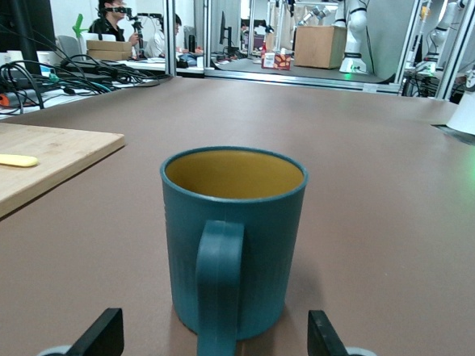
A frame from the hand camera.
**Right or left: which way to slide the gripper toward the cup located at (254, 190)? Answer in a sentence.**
I'd say right.

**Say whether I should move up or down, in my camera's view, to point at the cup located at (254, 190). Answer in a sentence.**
Head up to aim at the cup located at (254, 190).

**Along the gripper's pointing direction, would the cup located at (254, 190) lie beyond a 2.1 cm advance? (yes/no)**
yes

